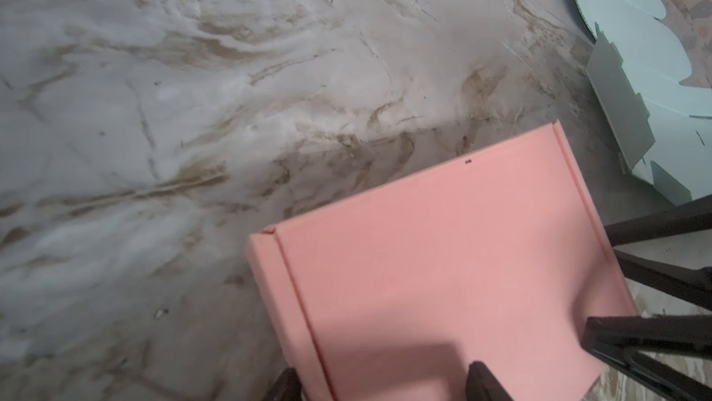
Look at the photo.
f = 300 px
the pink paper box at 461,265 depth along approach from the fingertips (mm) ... 27
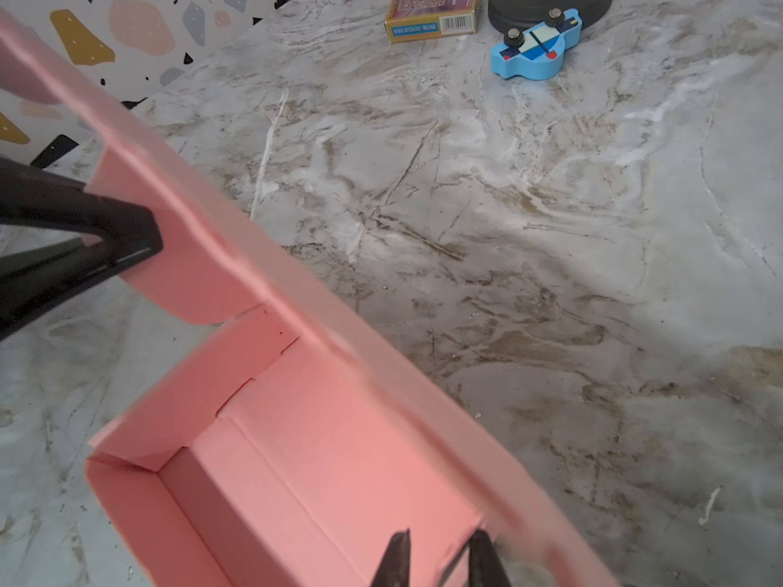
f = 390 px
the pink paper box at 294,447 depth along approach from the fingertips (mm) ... 93
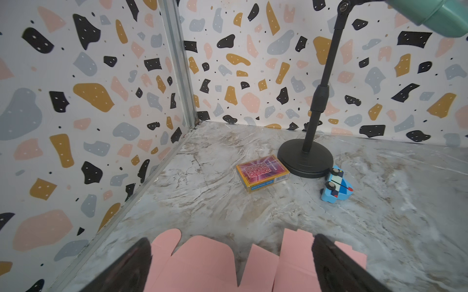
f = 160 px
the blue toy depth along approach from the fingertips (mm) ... 161
